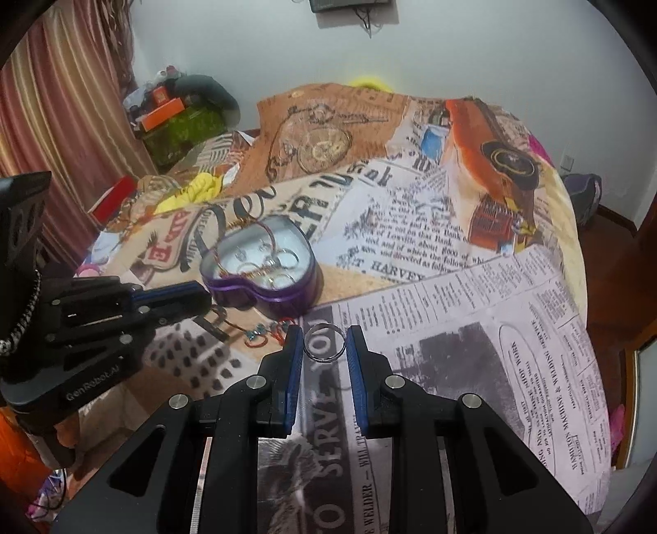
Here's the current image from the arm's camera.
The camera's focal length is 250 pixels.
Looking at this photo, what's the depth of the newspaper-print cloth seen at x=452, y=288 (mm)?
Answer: 190 millimeters
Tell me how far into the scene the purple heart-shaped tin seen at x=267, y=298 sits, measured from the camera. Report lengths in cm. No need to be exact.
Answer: 18 centimeters
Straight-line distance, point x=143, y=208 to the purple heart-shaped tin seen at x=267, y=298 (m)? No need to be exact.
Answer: 0.88 meters
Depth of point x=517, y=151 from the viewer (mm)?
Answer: 392 millimeters
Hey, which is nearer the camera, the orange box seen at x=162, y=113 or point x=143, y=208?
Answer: point x=143, y=208
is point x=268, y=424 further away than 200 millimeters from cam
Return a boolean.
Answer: false
